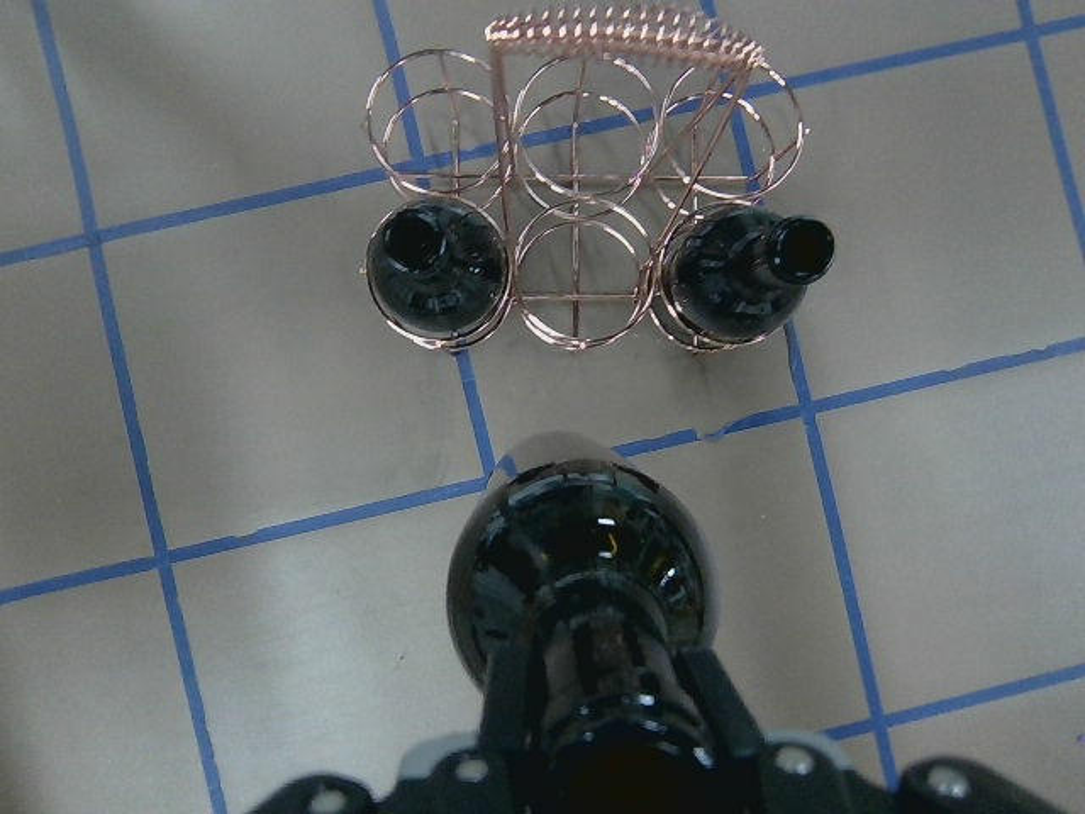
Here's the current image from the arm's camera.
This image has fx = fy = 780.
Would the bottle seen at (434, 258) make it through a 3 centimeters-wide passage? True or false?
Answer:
false
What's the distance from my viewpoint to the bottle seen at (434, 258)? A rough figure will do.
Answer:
0.32 meters
